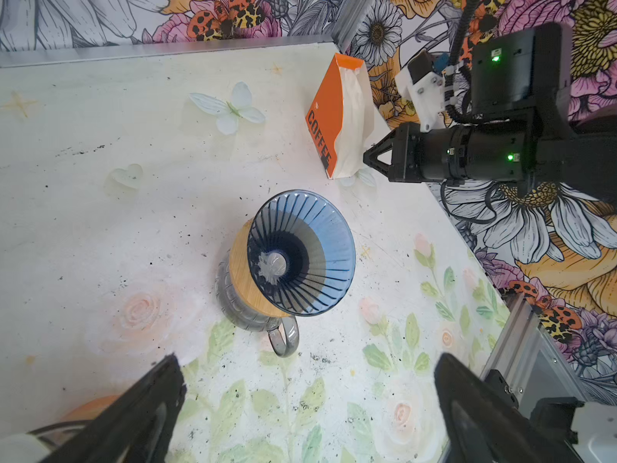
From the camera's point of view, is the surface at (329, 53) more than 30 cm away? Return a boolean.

True

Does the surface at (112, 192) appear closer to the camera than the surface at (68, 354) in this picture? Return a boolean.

False

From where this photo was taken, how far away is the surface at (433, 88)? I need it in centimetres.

30.8 cm.

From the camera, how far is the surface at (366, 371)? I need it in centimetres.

37.8 cm.

